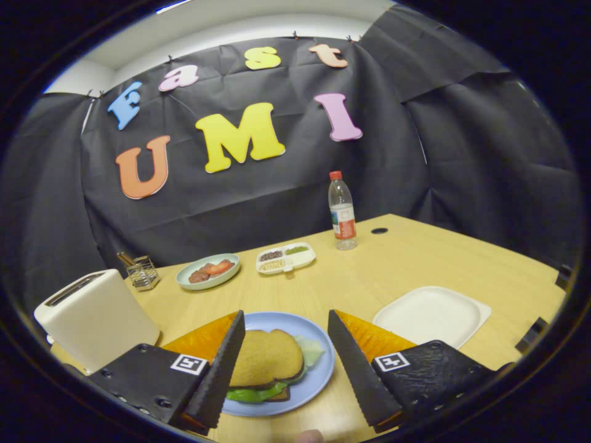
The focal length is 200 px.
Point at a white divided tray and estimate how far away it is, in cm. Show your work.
Pixel: (285, 256)
Edge pixels: (256, 266), (314, 252)
Apparent size = √((314 − 256)² + (266 − 252)²) = 60 px
True size ≈ 16.2 cm
Depth = focal length × true size / apparent size = 200 × 16.2 / 60 = 54.0 cm
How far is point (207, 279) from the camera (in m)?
0.48
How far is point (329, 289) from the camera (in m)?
0.36
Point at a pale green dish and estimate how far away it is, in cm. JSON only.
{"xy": [208, 271], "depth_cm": 52.4}
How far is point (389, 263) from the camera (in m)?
0.39
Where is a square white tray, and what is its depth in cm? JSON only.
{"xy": [433, 315], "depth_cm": 18.6}
